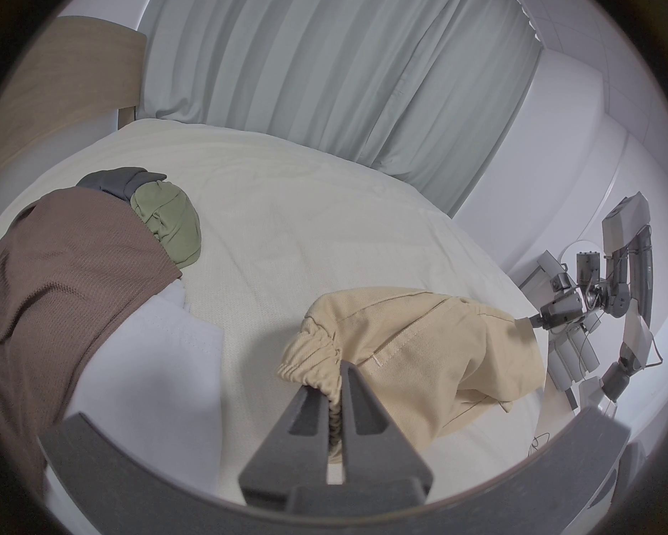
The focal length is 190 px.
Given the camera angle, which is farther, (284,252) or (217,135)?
(217,135)

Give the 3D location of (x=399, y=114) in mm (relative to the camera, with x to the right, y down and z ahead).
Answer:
(427, -988, 953)

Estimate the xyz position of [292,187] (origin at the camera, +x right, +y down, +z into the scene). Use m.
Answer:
(-0.096, -0.188, 0.407)

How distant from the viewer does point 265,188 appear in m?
0.35

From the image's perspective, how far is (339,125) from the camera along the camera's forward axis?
3.237 feet

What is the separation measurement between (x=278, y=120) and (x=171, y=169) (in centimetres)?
84.8

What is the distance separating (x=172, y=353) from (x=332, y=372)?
0.12 m

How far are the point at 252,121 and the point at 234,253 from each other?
1.02 meters

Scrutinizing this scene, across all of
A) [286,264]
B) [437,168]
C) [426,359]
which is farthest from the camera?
[437,168]

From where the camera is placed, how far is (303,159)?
671 mm

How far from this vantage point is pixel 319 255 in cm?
26.8

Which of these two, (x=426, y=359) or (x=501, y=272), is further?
(x=501, y=272)

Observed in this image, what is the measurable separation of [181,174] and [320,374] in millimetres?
433

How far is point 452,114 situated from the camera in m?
1.01

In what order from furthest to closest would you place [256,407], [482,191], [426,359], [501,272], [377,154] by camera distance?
1. [482,191]
2. [377,154]
3. [501,272]
4. [256,407]
5. [426,359]

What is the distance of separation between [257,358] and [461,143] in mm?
1968

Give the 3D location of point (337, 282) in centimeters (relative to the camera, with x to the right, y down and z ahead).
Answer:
(0.5, 2.0, 24.3)

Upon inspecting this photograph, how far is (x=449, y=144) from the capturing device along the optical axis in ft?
3.98

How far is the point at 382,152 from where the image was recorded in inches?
47.90

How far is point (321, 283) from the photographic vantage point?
0.23 m

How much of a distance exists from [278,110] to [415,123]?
36.19 inches

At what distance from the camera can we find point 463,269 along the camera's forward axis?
46.3cm

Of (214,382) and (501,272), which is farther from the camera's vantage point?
(501,272)
